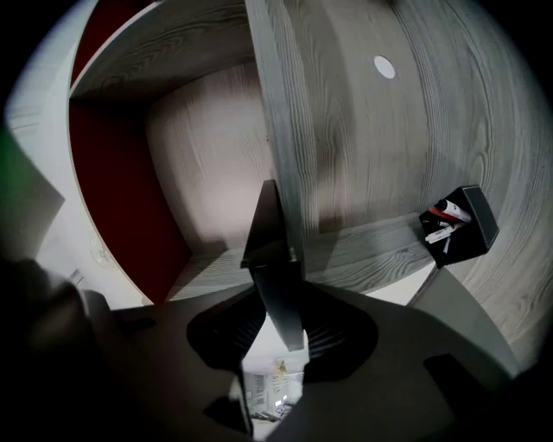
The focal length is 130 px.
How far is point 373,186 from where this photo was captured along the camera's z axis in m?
0.20

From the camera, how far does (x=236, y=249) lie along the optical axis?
0.24m

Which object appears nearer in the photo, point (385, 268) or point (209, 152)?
point (385, 268)

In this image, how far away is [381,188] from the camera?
0.673 feet

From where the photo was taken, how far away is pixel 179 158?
6.53 inches

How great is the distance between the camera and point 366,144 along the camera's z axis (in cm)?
17.1

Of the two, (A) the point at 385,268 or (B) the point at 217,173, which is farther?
(B) the point at 217,173

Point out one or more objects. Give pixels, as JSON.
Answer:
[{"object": "black pen holder", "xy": [463, 226]}]

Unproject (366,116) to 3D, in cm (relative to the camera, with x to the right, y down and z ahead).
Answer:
(13.9, -16.6, 15.0)

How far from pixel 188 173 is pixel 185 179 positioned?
13 millimetres

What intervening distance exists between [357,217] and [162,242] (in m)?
0.35

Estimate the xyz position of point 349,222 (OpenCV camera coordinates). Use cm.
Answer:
(13.5, 0.3, 23.2)

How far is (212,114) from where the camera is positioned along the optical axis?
0.14 meters

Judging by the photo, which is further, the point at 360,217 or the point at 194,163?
the point at 360,217

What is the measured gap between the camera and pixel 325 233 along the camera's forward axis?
0.24 metres

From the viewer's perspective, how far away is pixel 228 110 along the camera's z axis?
0.14m

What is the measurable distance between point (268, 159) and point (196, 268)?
222mm

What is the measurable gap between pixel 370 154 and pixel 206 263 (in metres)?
0.34
